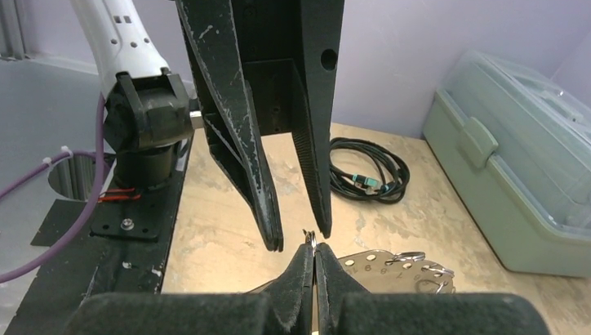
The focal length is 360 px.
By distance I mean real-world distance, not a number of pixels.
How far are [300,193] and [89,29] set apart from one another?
33.2 centimetres

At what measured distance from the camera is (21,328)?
0.31 metres

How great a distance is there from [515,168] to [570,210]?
4.20 inches

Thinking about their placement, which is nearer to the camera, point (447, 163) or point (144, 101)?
point (144, 101)

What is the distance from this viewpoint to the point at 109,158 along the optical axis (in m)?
0.48

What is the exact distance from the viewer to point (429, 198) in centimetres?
62.8

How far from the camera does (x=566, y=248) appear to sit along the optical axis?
476 millimetres

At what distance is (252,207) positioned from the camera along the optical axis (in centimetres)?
16.9

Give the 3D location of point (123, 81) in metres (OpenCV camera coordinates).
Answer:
(-0.170, -0.085, 0.366)

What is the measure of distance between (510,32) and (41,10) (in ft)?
2.80

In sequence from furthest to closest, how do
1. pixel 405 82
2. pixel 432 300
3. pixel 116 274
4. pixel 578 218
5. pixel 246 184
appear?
pixel 405 82 > pixel 578 218 > pixel 116 274 > pixel 246 184 > pixel 432 300

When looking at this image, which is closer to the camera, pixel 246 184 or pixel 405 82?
pixel 246 184

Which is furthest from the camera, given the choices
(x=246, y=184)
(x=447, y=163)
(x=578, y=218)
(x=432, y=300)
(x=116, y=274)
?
(x=447, y=163)

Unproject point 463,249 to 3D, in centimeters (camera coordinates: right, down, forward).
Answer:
(26.6, 13.0, 54.0)

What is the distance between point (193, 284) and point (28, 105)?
37.4 cm

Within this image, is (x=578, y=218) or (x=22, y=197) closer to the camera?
(x=22, y=197)

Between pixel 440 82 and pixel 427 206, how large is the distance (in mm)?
305

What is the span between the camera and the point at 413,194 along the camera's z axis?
62.1 centimetres

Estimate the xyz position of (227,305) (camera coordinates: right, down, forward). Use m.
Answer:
(-0.006, 0.013, 0.034)

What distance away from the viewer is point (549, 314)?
0.48 metres

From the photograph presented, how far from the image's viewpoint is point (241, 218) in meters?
0.48

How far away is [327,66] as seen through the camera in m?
0.16

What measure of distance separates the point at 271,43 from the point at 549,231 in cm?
47.3
